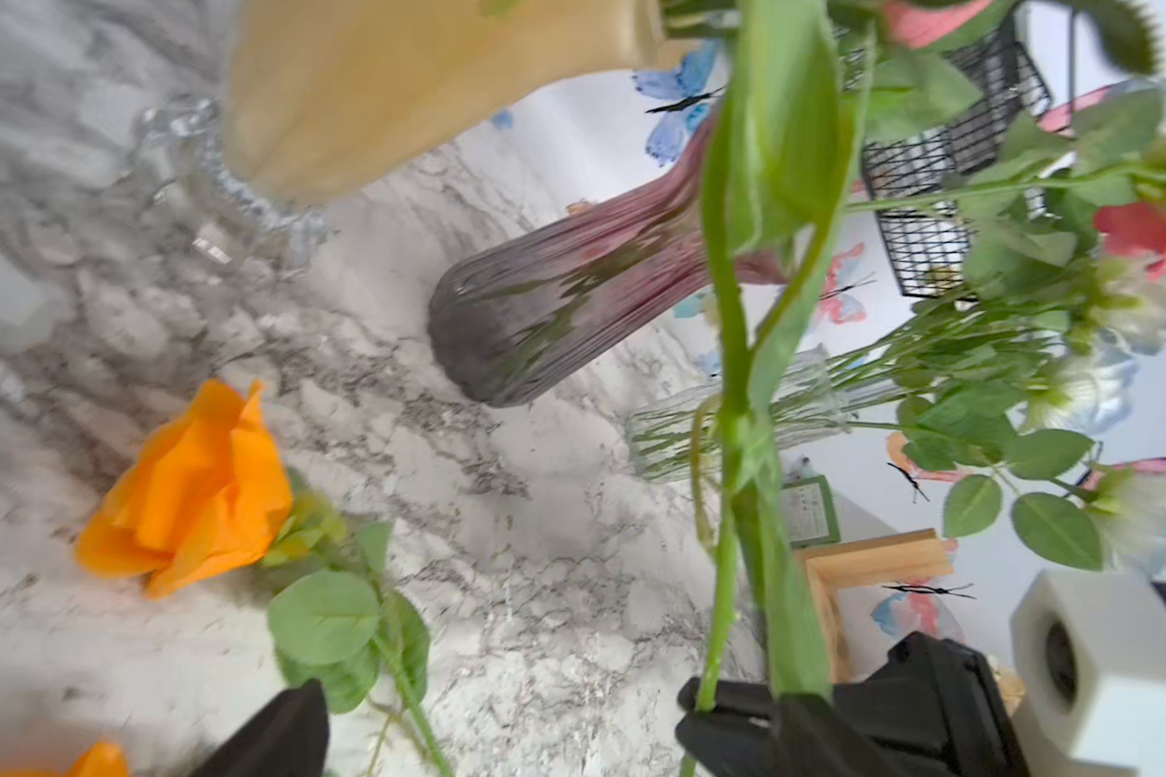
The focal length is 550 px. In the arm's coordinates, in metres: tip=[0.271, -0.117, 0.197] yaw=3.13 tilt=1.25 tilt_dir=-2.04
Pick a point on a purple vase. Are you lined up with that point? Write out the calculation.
Purple vase: at (537, 305)
Where the gripper would land, going straight down: (130, 743)
Error right in the picture ~ 0.108 m
Error up in the picture ~ 0.212 m
Picture right, in the arm's axes = (cos(yaw), sin(yaw)) = (cos(3.13), sin(3.13)) = (-1.000, 0.012)
Picture up, in the arm's axes = (-sin(yaw), cos(yaw)) = (-0.012, -1.000)
Move = error right * picture right + error up * picture up = 0.108 * (-1.000, 0.012) + 0.212 * (-0.012, -1.000) = (-0.111, -0.211) m
New position = tip + move = (0.271, -0.117) + (-0.111, -0.211) = (0.160, -0.328) m
Distance to move = sqrt((-0.111)**2 + (-0.211)**2) = 0.238 m
Lined up (within 0.02 m)? 0.238 >= 0.02, so no
